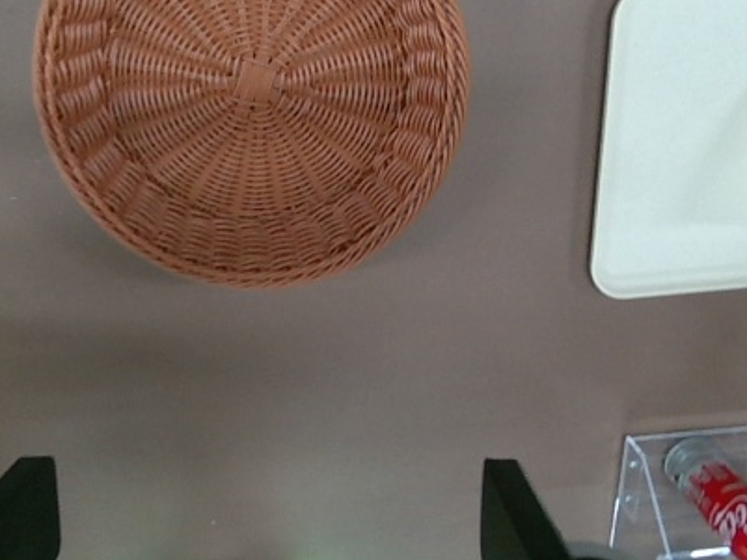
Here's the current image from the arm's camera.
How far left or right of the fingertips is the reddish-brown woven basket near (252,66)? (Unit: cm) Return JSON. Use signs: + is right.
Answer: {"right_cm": -4.1}
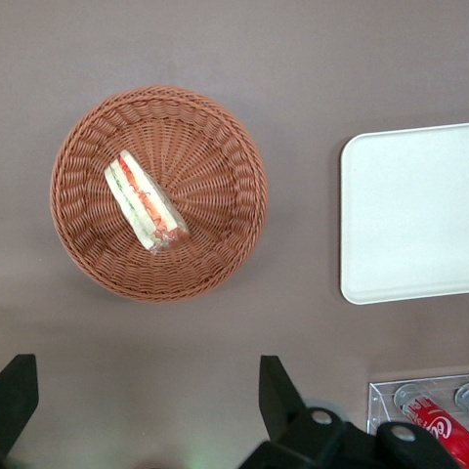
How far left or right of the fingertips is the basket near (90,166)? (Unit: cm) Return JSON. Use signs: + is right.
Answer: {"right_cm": -11.2}
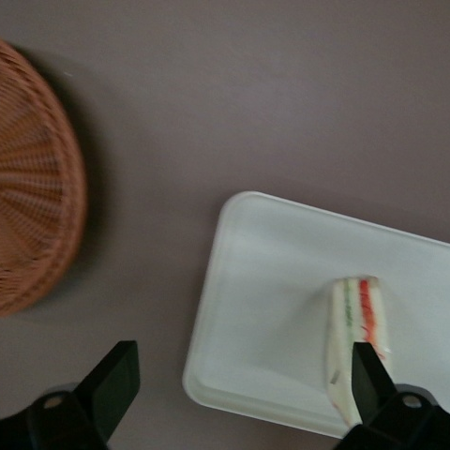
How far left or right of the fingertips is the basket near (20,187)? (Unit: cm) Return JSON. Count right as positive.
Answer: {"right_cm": -25.0}
